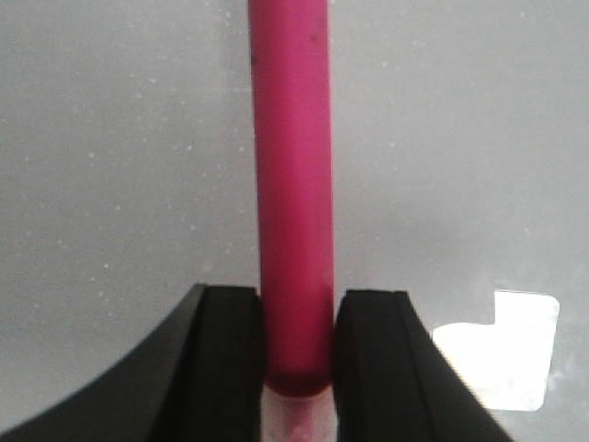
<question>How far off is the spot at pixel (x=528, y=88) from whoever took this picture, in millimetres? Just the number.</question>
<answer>119</answer>
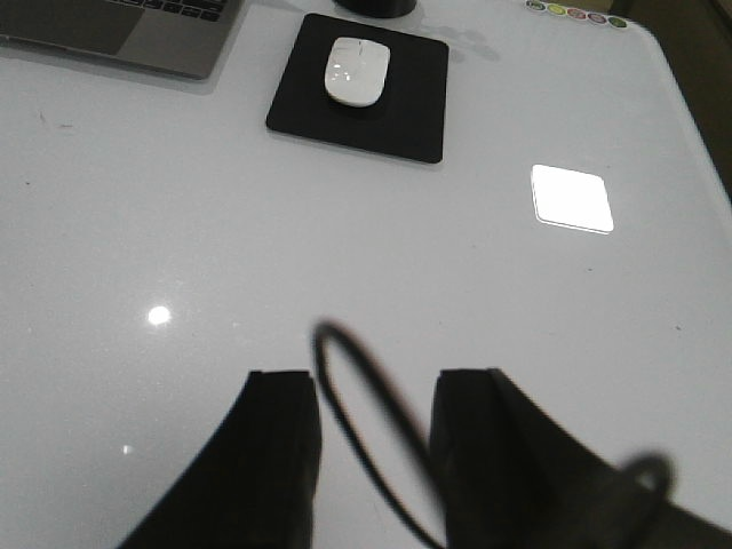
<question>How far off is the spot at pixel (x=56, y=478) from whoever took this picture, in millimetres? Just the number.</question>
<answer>306</answer>
